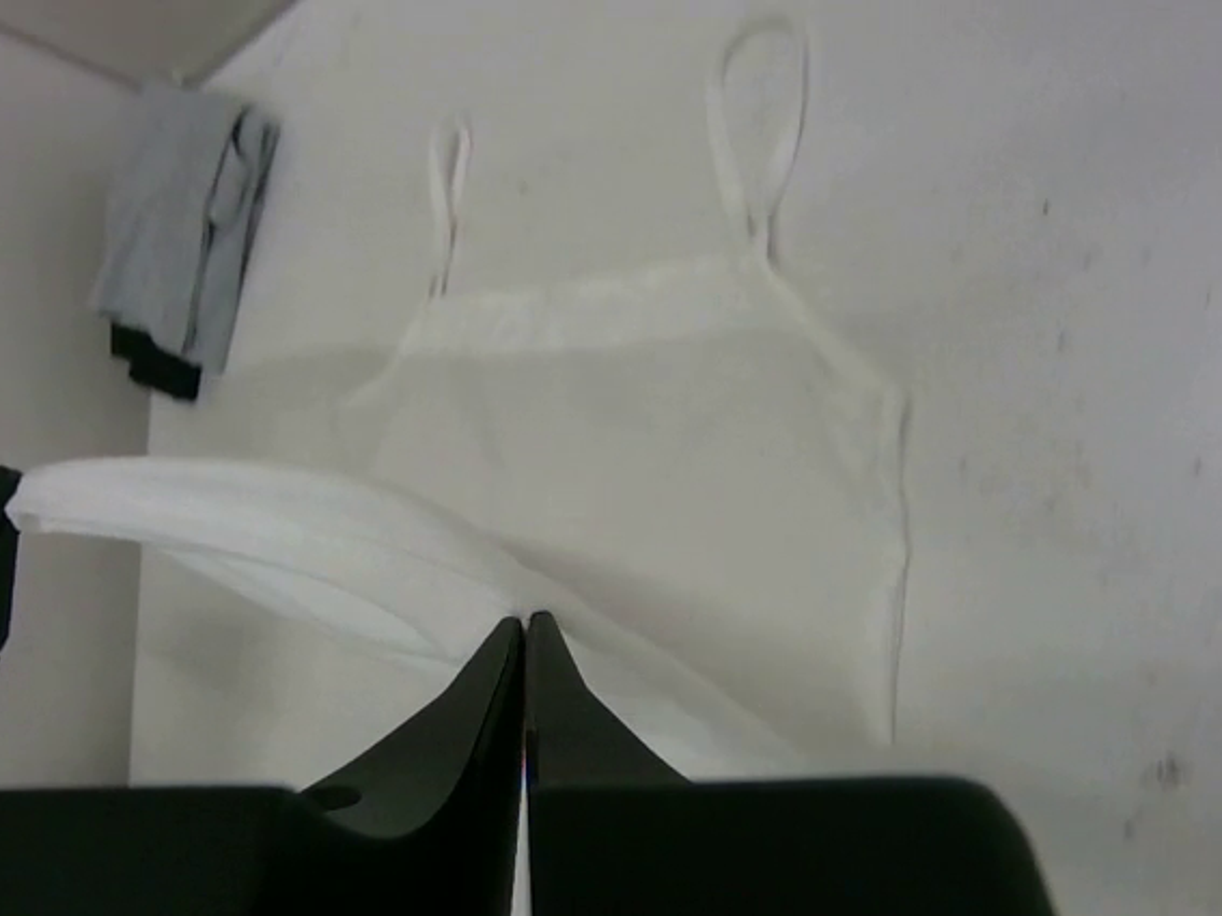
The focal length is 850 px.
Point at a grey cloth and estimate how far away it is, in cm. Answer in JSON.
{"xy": [186, 199], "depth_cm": 59.6}
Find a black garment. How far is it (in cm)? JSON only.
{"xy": [156, 367], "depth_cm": 66.5}
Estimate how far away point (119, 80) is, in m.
0.764
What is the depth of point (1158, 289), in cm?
22.4
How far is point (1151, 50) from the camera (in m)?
0.229
